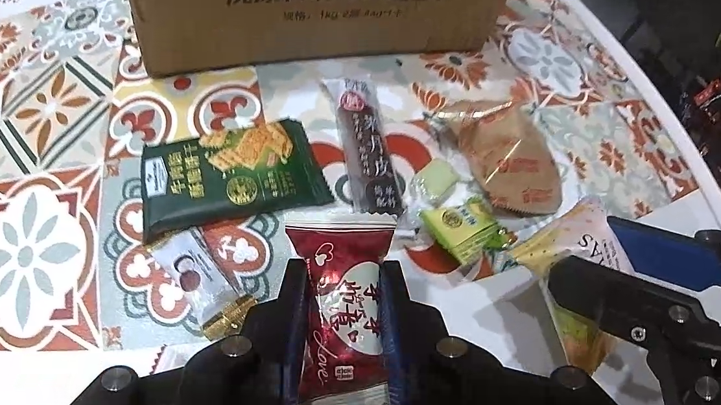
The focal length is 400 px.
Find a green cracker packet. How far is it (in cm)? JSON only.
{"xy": [235, 179], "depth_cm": 17.7}
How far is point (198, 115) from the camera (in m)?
0.21
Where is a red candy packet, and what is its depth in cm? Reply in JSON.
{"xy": [345, 318], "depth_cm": 11.2}
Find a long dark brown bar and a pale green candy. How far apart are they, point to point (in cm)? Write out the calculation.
Long dark brown bar: at (371, 153), depth ≈ 18.9 cm
Pale green candy: at (436, 182), depth ≈ 19.3 cm
Gap across the image ≈ 3.5 cm
Depth gap = 19.3 − 18.9 = 0.4 cm
Total distance = √(gap across the image² + depth gap²) = √(3.5² + 0.4²) = 3.5 cm
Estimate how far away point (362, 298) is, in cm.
11.3
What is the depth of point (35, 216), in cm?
16.1
